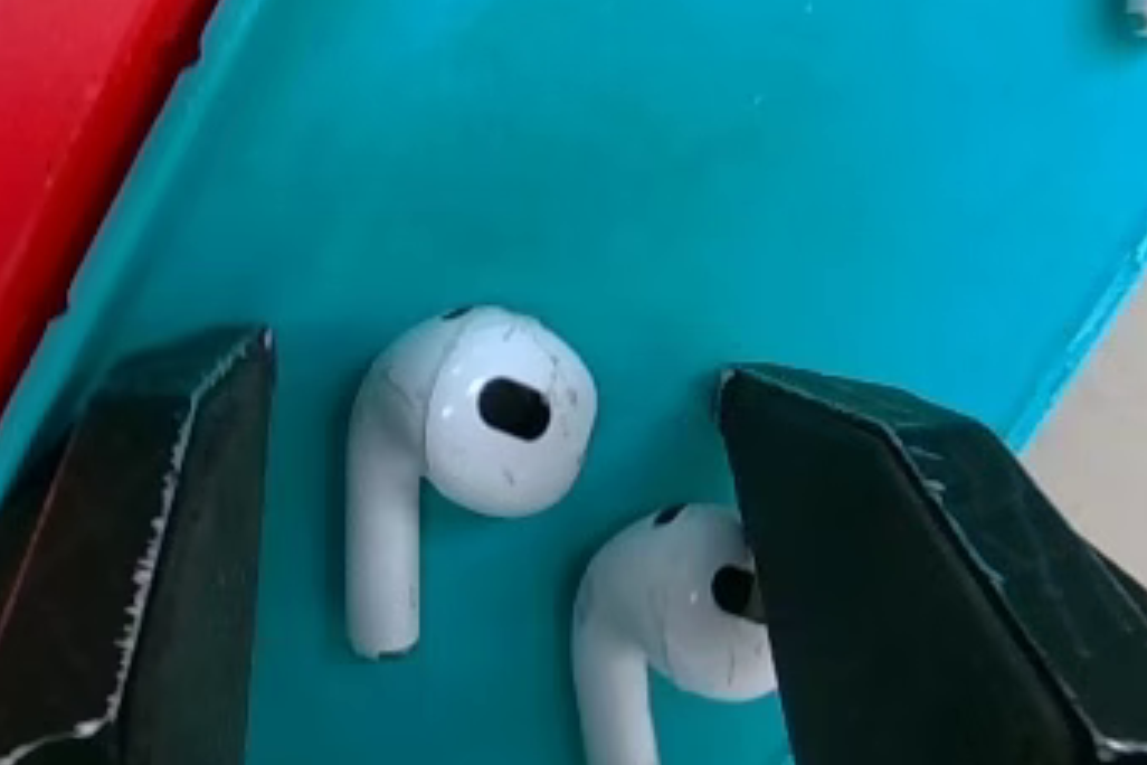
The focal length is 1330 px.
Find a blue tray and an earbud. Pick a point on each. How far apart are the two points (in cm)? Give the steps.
Blue tray: at (669, 15), depth ≈ 10.2 cm
Earbud: at (474, 407), depth ≈ 9.4 cm
Gap across the image ≈ 3.3 cm
Depth gap = 10.2 - 9.4 = 0.8 cm
Distance = √(gap across the image² + depth gap²) = √(3.3² + 0.8²) = 3.4 cm
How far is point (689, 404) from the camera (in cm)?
10.7
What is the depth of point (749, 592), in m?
0.104
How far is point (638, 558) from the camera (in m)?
0.104
